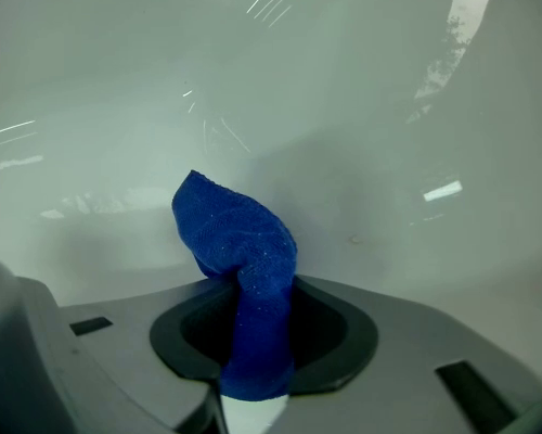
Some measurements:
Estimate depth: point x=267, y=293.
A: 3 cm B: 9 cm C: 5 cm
B
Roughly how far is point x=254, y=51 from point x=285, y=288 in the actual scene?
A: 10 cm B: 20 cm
B
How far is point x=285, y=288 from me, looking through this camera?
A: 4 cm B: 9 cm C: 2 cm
B
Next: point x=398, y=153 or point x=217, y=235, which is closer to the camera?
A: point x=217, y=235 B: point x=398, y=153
A
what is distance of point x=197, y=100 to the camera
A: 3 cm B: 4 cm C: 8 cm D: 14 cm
D
